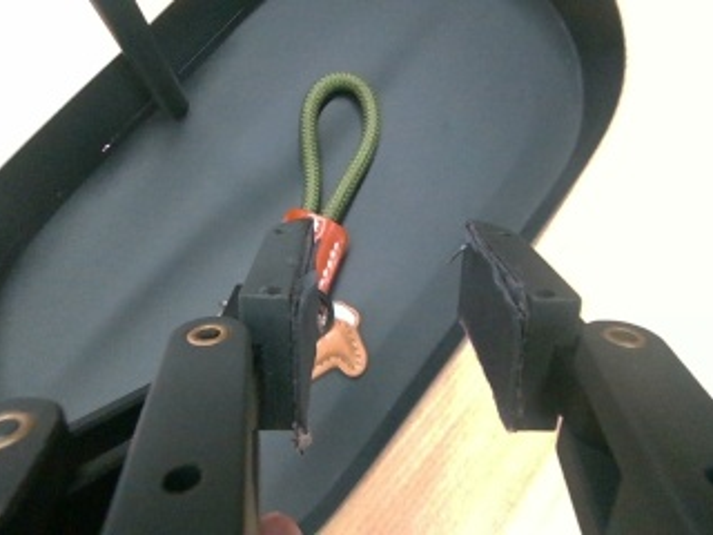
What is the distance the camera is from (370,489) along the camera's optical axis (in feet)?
0.56

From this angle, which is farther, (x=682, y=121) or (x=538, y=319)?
(x=682, y=121)

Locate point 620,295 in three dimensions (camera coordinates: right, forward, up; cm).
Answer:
(10.3, 18.7, -1.1)

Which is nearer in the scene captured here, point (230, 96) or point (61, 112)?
point (61, 112)

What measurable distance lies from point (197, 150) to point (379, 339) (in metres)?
0.10

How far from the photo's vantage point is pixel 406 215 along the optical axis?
19.2 centimetres

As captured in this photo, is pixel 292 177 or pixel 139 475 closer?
pixel 139 475

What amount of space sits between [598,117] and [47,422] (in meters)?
0.21

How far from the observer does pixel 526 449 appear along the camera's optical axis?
17.4cm

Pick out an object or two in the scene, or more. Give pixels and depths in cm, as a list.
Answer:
- black tray (88, 268): 18.3 cm
- keychain (333, 239): 17.5 cm

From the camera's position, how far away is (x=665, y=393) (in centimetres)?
6.2

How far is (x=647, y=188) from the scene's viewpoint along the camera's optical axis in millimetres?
197

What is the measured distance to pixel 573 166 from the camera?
19.7 cm

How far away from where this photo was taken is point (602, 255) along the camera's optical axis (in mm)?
191

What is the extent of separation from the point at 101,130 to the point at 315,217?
0.09 meters

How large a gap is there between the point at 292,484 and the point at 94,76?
0.16m

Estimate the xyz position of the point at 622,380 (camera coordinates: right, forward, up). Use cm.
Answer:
(3.6, 6.5, -1.5)

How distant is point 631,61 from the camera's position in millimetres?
209
